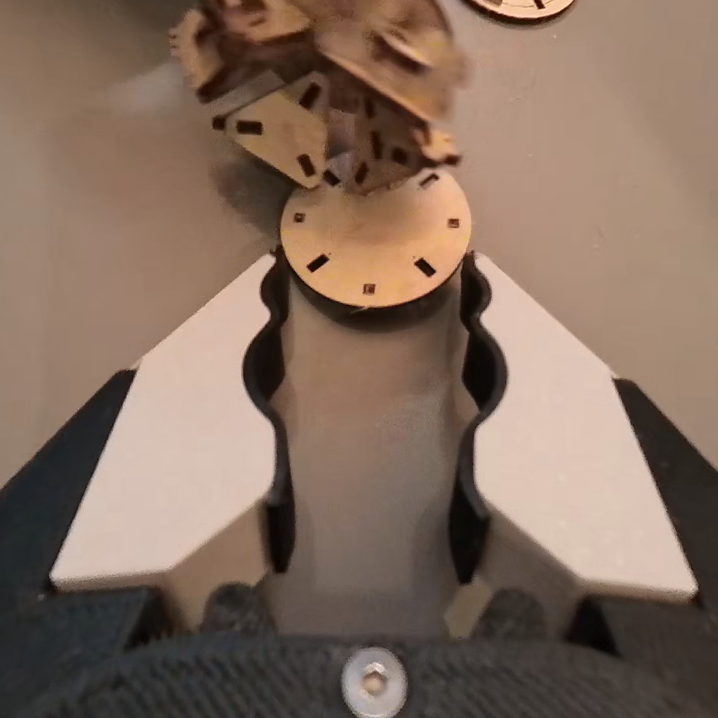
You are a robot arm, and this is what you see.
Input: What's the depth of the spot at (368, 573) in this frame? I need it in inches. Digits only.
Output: 5.6
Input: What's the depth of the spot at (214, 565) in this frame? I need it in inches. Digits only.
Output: 2.7
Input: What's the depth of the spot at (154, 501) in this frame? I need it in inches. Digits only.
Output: 2.9
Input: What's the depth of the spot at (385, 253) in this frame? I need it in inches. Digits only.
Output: 5.7
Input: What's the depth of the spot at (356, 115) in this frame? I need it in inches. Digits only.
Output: 4.8
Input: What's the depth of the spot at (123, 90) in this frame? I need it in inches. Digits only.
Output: 6.3
